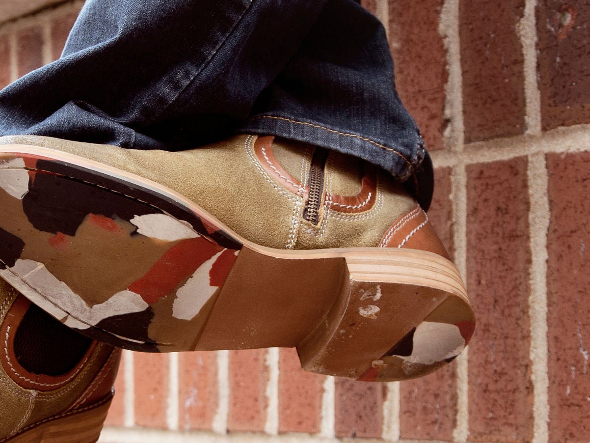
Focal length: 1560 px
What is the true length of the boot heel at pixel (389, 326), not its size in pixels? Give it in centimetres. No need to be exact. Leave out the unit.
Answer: 10
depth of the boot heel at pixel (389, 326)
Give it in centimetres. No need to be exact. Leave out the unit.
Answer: 84
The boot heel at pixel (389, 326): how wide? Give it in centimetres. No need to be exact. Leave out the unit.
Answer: 7
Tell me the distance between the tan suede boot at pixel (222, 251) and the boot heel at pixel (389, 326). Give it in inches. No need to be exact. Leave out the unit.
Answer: 5
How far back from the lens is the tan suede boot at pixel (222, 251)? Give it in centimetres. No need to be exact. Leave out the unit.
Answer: 78
